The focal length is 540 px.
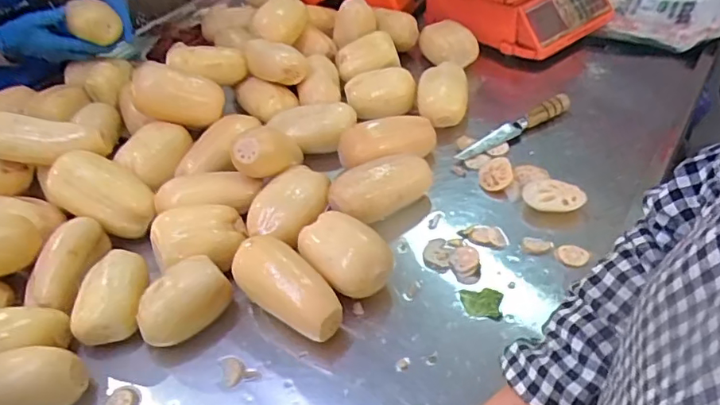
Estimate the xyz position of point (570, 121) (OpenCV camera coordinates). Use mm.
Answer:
(313, -121, 800)

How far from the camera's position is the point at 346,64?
3.204 feet

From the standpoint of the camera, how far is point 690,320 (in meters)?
0.198

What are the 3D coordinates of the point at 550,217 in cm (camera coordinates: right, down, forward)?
(23.0, 1.8, 65.0)

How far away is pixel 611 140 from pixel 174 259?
0.600 meters

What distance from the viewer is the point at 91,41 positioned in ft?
3.520

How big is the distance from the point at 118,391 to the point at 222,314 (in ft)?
0.416

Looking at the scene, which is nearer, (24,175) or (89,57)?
(24,175)

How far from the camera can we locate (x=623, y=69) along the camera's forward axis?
0.896 m

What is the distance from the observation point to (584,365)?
0.336 meters

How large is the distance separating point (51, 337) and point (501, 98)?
713mm

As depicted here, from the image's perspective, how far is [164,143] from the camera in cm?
79.8

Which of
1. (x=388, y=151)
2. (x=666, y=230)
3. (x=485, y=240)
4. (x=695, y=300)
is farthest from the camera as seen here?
(x=388, y=151)

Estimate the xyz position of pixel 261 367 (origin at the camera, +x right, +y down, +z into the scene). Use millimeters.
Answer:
(-102, 169, 552)

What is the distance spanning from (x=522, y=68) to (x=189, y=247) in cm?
64.9

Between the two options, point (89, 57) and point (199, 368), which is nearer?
point (199, 368)

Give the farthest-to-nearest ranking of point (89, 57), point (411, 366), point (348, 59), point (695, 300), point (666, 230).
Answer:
point (89, 57), point (348, 59), point (411, 366), point (666, 230), point (695, 300)

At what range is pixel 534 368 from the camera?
1.158 feet

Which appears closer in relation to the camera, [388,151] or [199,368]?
[199,368]

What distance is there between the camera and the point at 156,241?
2.086 ft

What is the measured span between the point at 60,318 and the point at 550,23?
859 millimetres

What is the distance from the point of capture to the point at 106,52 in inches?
42.07

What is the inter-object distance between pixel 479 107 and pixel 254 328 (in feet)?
1.626
